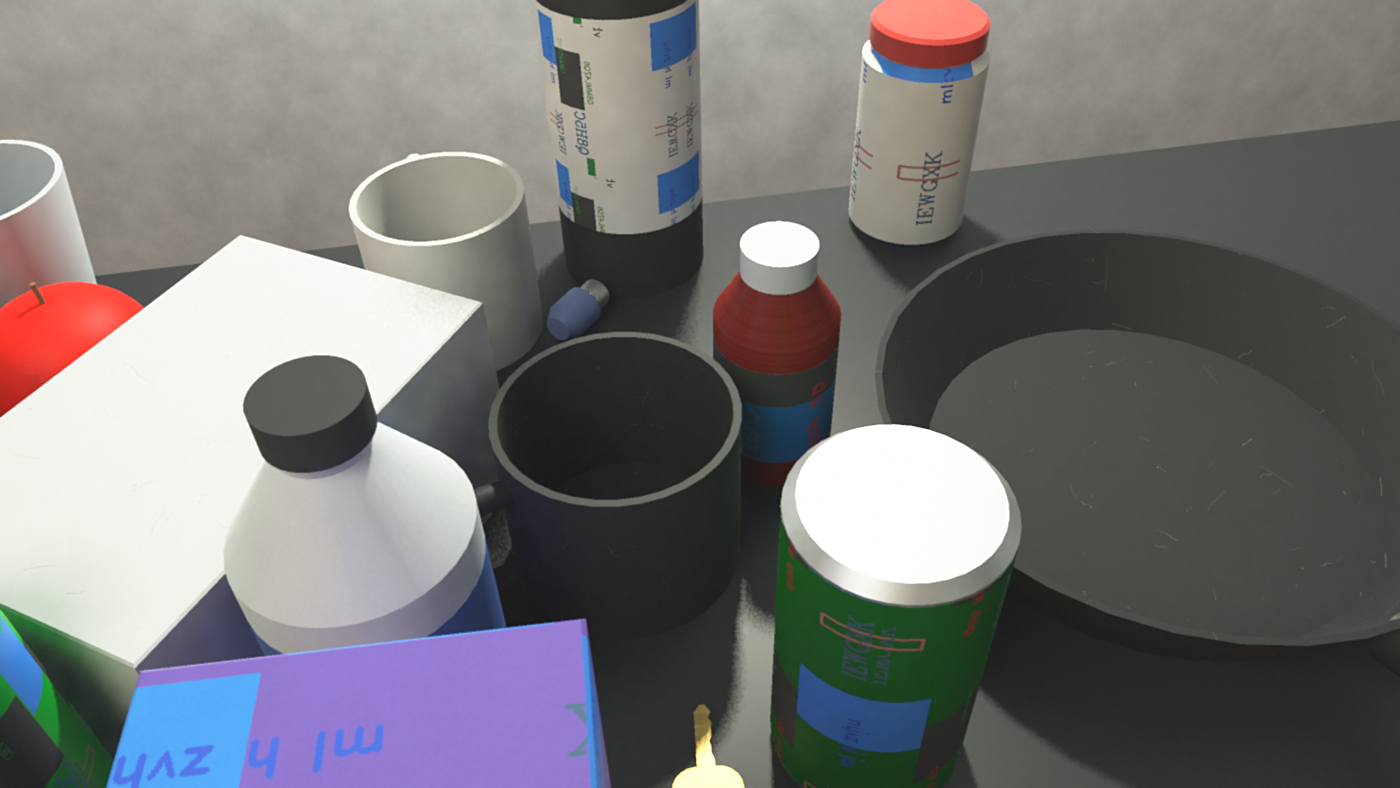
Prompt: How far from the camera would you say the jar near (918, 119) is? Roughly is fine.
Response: About 54 centimeters

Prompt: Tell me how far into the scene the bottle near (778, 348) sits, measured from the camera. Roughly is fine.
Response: About 42 centimeters

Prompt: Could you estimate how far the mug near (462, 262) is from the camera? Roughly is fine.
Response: About 48 centimeters

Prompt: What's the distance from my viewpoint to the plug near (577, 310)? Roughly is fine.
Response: About 53 centimeters

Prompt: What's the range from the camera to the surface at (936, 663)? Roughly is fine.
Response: About 30 centimeters

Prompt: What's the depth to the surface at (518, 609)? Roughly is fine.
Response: About 42 centimeters

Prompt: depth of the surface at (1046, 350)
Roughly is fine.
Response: About 52 centimeters

